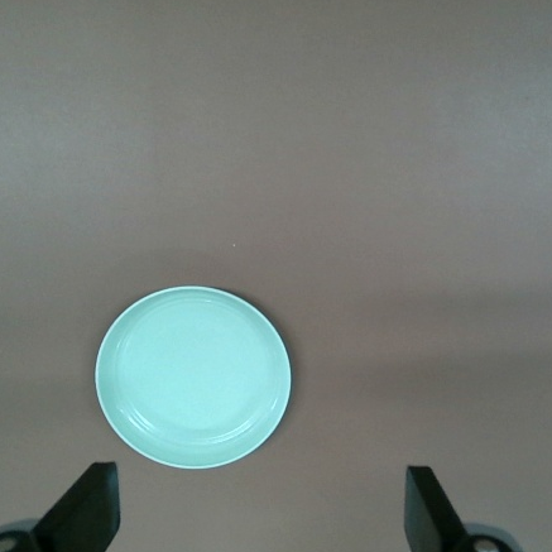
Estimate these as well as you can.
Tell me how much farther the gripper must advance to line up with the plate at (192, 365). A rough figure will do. 36 cm.
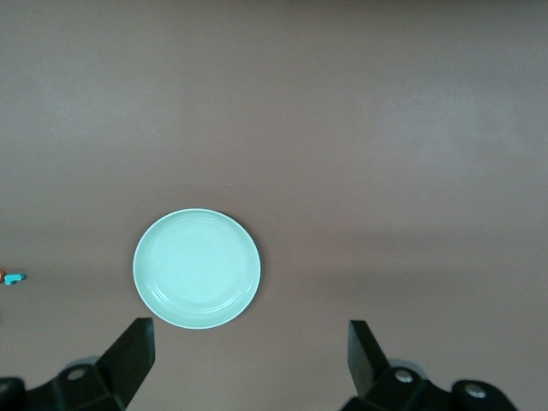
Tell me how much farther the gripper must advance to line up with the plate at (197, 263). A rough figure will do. 38 cm.
